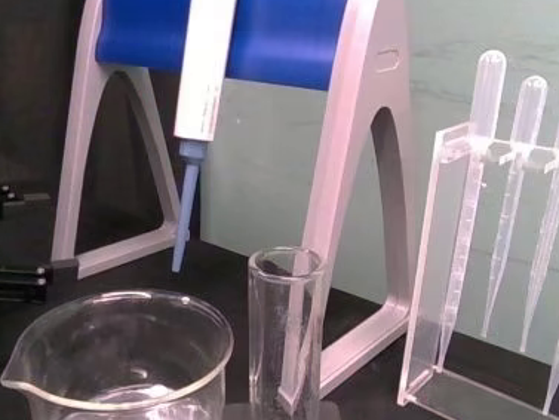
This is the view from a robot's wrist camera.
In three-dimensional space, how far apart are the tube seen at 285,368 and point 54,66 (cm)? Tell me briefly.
Measured point to point, the tube seen at 285,368 and point 54,66 are 80.3 cm apart.
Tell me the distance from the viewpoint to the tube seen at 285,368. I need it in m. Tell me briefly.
The tube seen at 285,368 appears at a camera distance of 0.132 m.
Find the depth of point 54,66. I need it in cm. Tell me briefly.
Looking through the camera, point 54,66 is about 82.5 cm away.
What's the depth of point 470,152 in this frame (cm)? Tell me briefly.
Seen from the camera, point 470,152 lies at a depth of 34.2 cm.
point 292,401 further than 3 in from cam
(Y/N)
Y
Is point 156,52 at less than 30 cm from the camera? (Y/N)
N
